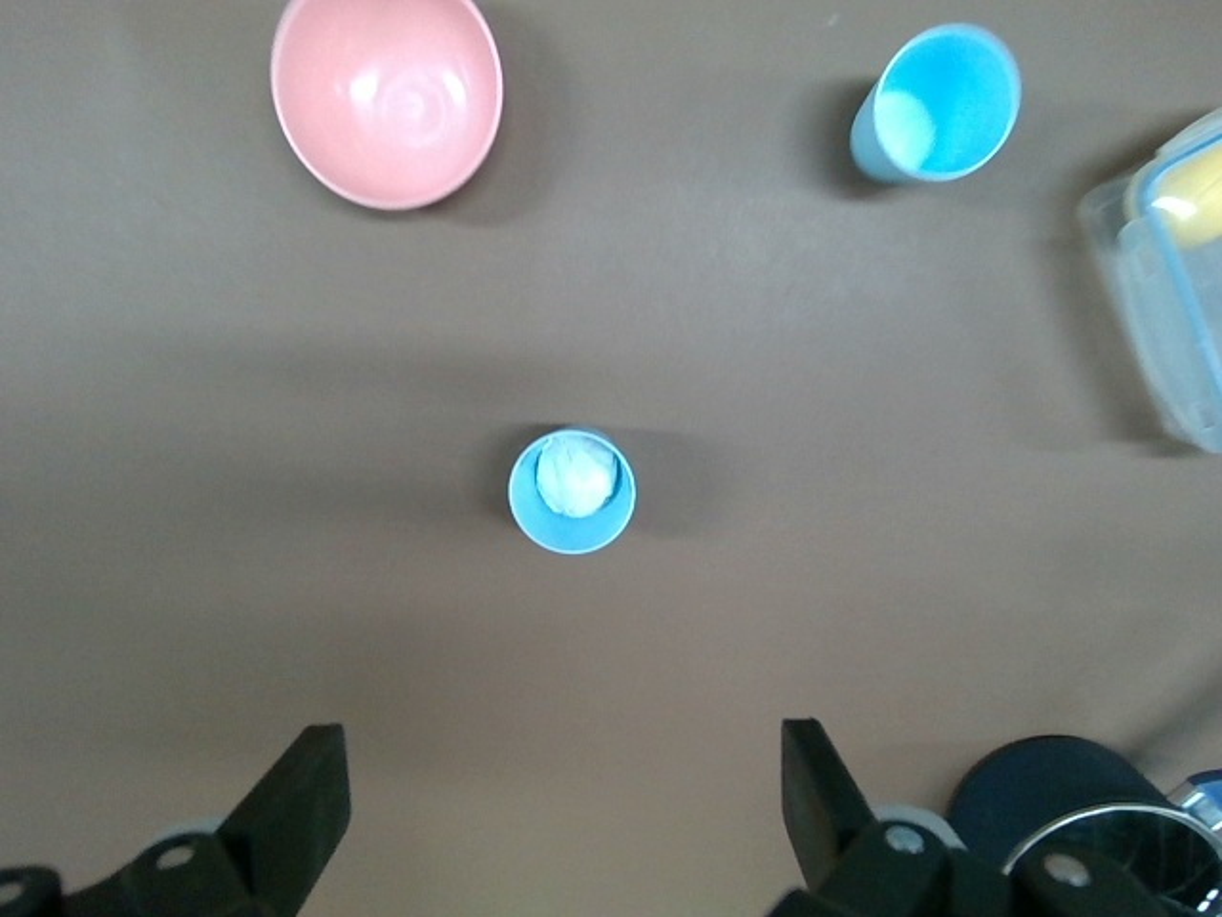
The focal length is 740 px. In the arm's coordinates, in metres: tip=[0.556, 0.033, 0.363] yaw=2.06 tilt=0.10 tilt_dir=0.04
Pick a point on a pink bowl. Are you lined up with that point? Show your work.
Pink bowl: pixel (388, 90)
Spot straight below the gripper: (617, 442)
Gap right in the picture: about -0.141 m
Gap up in the picture: about 0.225 m
Picture right, in the arm's axes = (cos(yaw), sin(yaw)) = (cos(2.06), sin(2.06)) = (-0.470, 0.883)
Picture up, in the arm's axes = (-sin(yaw), cos(yaw)) = (-0.883, -0.470)
Move = gap right * picture right + gap up * picture up = -0.141 * (-0.470, 0.883) + 0.225 * (-0.883, -0.470) = (-0.132, -0.230) m
Target = tip + move = (0.556, 0.033) + (-0.132, -0.230) = (0.424, -0.197) m
Length of the move = sqrt((-0.132)^2 + (-0.230)^2) = 0.265 m
Lined up (within 0.02 m)? 0.265 >= 0.02, so no
